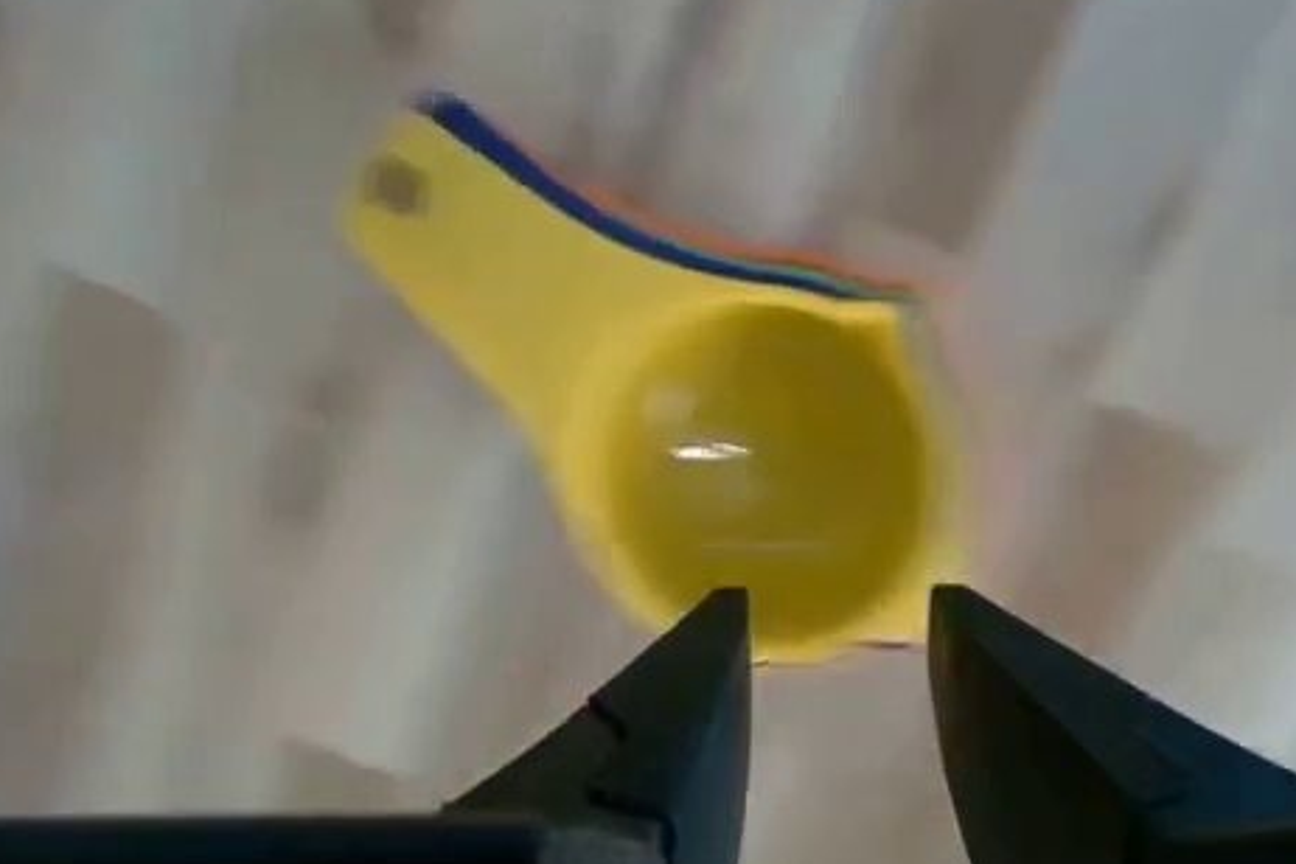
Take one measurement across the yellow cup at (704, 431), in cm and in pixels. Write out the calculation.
Physical size ≈ 12.1 cm
Edges: (402, 296), (950, 541)
Apparent size = √((950 − 402)² + (541 − 296)²) = 600 px
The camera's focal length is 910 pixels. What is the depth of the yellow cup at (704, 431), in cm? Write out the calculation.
Distance from the camera = focal length × physical size / apparent size = 910 × 12.1 / 600 = 18.4 cm
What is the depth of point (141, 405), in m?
0.246
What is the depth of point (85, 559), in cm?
25.6
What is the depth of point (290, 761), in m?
0.263
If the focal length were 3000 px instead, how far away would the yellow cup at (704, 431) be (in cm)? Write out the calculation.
Distance from the camera = focal length × physical size / apparent size = 3000 × 12.1 / 600 = 60.5 cm
